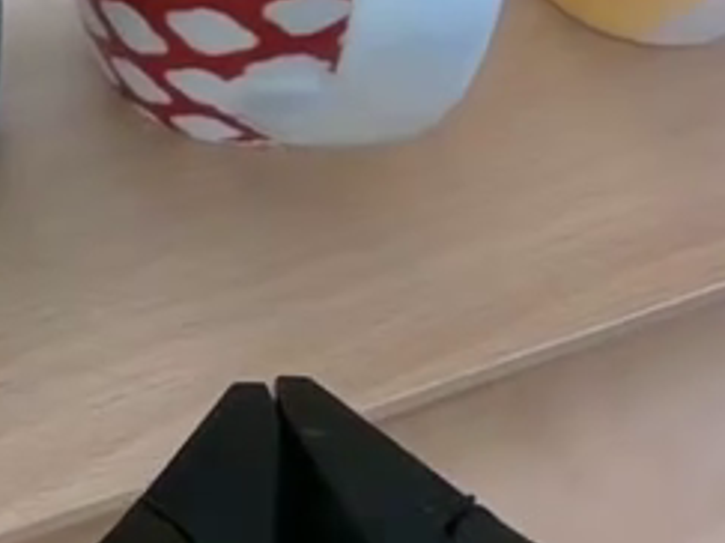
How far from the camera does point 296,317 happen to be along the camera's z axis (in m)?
0.19

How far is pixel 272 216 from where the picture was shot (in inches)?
7.72

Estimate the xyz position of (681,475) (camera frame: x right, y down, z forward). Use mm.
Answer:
(72, 47, 245)

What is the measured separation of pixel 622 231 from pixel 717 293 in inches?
0.89

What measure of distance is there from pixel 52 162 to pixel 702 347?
6.56 inches

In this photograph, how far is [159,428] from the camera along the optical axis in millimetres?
171

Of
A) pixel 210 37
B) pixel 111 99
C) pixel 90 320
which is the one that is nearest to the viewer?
pixel 210 37

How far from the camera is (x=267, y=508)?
73 millimetres

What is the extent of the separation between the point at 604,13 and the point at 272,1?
0.381 ft

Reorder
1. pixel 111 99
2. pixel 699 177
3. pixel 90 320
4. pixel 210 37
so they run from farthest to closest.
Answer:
pixel 699 177 → pixel 111 99 → pixel 90 320 → pixel 210 37

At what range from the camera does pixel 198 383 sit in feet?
0.58

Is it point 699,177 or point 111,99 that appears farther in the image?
point 699,177

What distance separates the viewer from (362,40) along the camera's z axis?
117 mm

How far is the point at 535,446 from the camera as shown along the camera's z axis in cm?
24.0

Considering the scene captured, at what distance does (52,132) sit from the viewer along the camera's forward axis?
192 mm

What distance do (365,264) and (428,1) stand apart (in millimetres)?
88

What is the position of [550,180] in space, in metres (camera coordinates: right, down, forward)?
(0.038, -0.019, 0.217)

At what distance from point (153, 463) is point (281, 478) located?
9.0 centimetres

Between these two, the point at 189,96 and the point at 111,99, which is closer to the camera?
the point at 189,96

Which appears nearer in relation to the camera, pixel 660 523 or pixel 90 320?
pixel 90 320

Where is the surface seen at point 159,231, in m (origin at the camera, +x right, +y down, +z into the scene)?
(-0.040, -0.008, 0.188)

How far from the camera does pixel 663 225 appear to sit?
0.716ft
